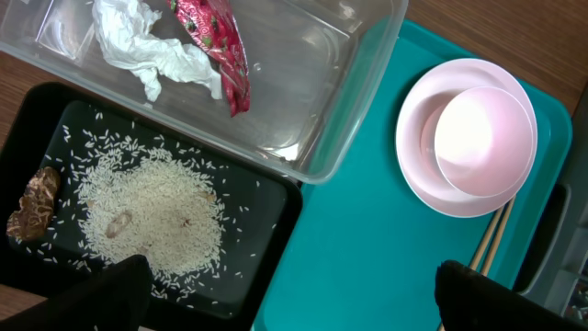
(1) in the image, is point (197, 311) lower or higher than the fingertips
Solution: In the image, point (197, 311) appears lower than the fingertips.
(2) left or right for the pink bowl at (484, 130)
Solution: Should be right.
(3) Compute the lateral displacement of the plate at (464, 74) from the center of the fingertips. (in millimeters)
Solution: Something like 201 mm to the right.
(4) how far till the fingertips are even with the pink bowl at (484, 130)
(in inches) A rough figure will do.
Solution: That'd be 11 in.
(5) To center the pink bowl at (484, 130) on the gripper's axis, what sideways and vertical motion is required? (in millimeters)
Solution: Shift 232 mm to the right and 48 mm down.
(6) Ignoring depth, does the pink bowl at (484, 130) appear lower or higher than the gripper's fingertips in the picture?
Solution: In the picture, the pink bowl at (484, 130) appears higher than the gripper's fingertips.
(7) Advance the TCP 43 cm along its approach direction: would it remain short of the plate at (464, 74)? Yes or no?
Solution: No
